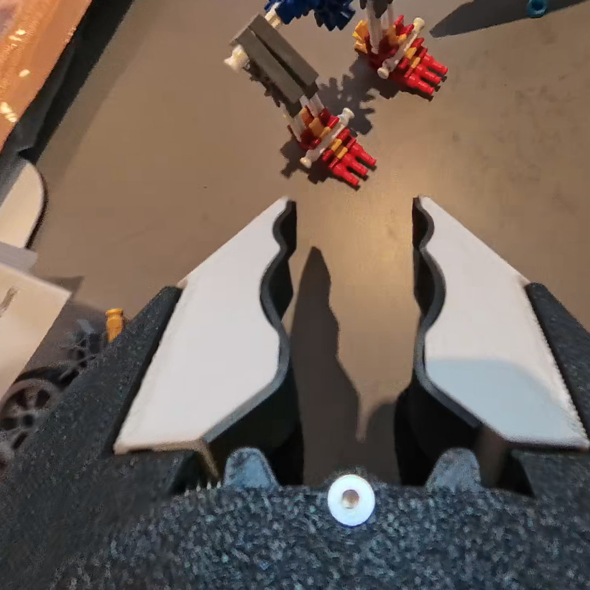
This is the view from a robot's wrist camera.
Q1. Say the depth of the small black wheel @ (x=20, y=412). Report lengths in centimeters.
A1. Maybe 22.1 centimeters.

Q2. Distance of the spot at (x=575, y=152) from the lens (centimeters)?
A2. Estimated at 16.2 centimeters.

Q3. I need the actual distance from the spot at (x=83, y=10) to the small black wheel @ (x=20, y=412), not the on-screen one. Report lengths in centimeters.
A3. Approximately 20.5 centimeters.

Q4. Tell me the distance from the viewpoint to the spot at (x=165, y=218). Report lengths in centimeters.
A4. It's roughly 21.6 centimeters from the lens.

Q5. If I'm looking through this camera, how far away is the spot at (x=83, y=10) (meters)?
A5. I'd estimate 0.215 meters.

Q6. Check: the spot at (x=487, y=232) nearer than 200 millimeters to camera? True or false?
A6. True

